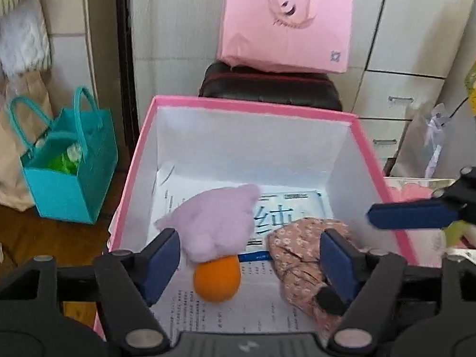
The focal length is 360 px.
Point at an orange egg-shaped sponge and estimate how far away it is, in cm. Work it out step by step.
Position in the image: (217, 279)
Endpoints: (193, 286), (240, 274)
Size in the image = √((240 - 193)² + (286 - 274)²) = 49 px
Actual size ≈ 4.0 cm
Depth = focal length × actual size / size in the image = 360 × 4.0 / 49 = 29.4 cm
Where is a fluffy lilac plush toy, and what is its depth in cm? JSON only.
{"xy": [214, 223], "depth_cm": 28.6}
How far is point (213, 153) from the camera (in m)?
0.38
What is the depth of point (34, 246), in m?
0.98
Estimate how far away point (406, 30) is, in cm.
97.9
